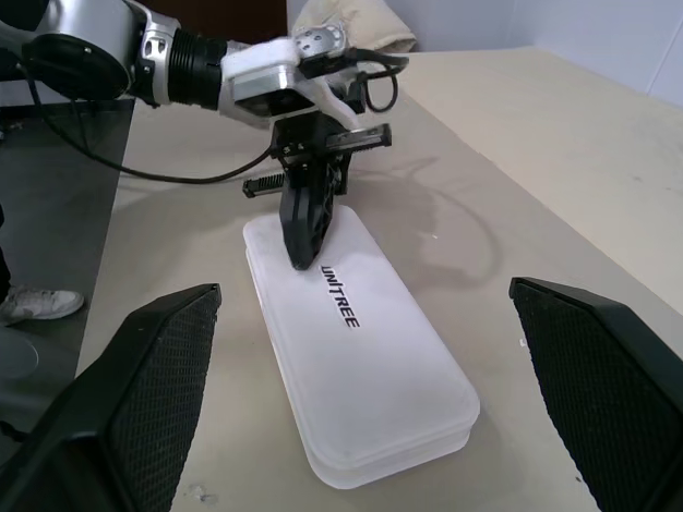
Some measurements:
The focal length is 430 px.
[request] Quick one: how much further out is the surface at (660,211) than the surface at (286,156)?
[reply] 3.4 in
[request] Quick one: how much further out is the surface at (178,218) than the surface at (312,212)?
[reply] 2.7 in
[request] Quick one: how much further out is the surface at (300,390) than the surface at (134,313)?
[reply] 5.4 in
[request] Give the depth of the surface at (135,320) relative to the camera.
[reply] 2.9 in
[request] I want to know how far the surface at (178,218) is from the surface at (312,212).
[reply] 5.3 in
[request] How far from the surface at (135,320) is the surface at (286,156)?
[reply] 9.1 in
